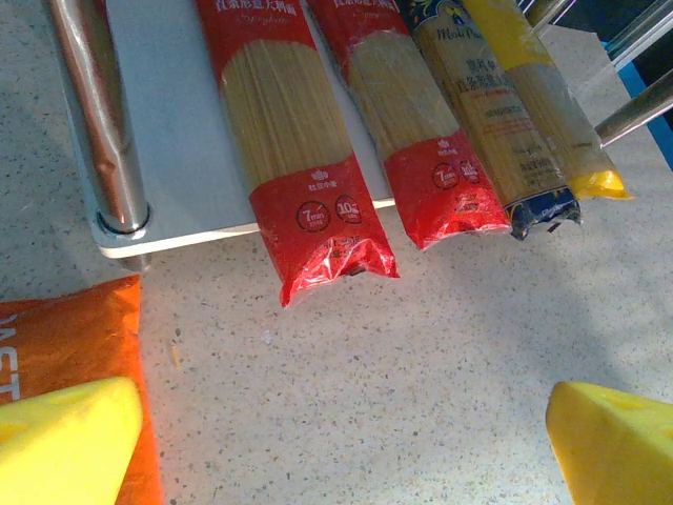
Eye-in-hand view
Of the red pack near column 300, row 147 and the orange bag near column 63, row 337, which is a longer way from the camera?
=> the red pack
